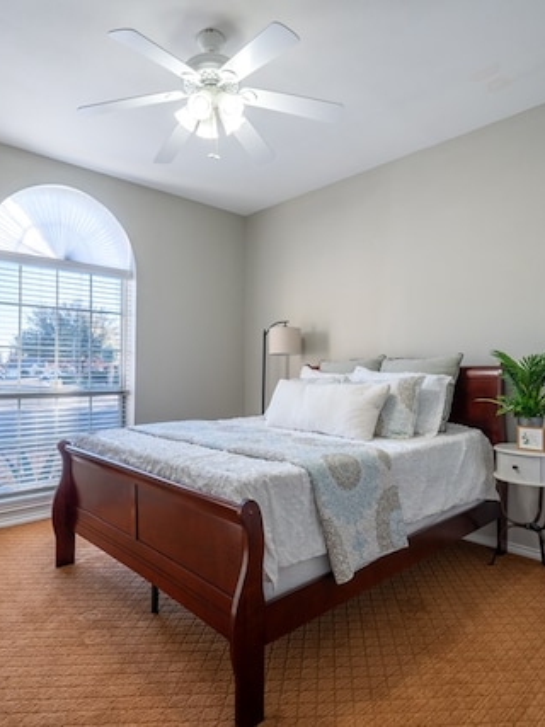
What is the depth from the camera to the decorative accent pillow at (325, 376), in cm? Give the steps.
Opposite edges: (300, 371), (347, 378)
Physical span parallel to the image plane ≈ 36.9 cm
Span in the image = √((347 − 300)² + (378 − 371)²) = 48 px
Focal length ≈ 460 px
Depth = focal length × physical span / span in the image = 460 × 36.9 / 48 = 353.6 cm
